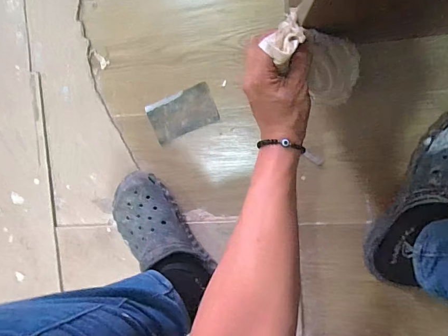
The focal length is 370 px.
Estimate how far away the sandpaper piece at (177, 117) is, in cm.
63.7
